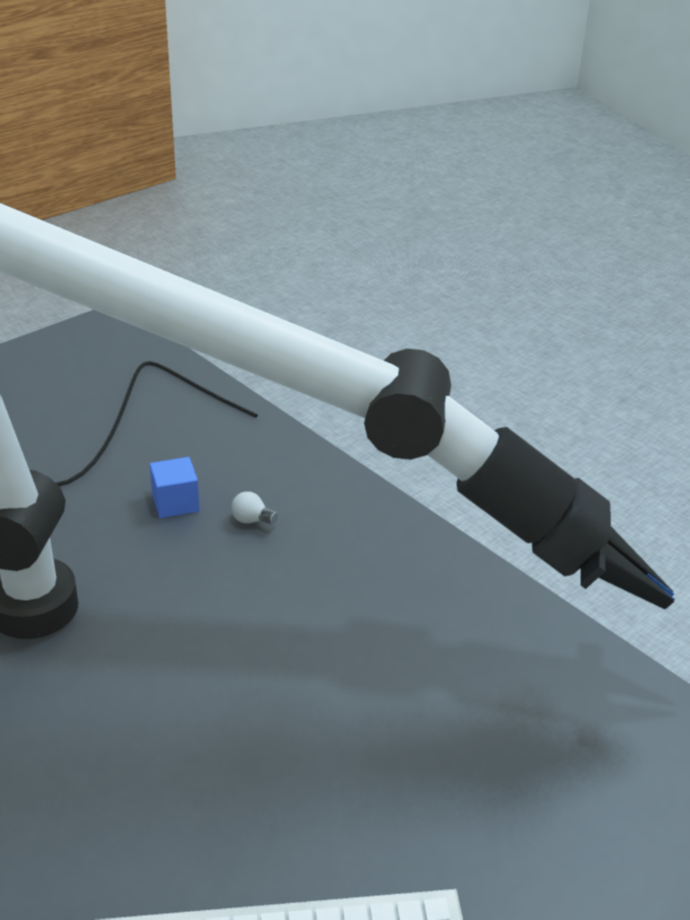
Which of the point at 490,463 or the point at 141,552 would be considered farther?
the point at 141,552

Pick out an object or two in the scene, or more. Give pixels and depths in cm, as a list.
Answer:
- block (174, 487): 116.5 cm

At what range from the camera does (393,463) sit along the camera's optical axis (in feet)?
8.591

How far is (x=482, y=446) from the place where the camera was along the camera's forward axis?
2.940 feet

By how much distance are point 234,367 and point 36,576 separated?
192.3cm

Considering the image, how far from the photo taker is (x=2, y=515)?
96.7 centimetres

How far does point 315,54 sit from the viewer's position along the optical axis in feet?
13.590

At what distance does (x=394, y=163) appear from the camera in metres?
3.975

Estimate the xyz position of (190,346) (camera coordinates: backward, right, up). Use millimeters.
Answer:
(-875, -115, 84)

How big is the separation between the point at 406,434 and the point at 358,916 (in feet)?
1.129

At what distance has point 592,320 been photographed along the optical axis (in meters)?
3.159

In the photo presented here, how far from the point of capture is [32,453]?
1265mm

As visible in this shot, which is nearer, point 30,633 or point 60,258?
point 60,258

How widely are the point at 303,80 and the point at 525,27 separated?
893 mm

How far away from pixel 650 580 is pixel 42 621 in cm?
51.6

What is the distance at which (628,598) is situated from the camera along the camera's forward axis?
7.502 ft

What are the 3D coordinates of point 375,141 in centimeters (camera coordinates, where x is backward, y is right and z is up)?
(-413.0, 10.5, 111.3)

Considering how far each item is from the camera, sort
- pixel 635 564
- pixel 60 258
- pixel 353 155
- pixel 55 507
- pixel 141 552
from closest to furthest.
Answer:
pixel 60 258
pixel 635 564
pixel 55 507
pixel 141 552
pixel 353 155
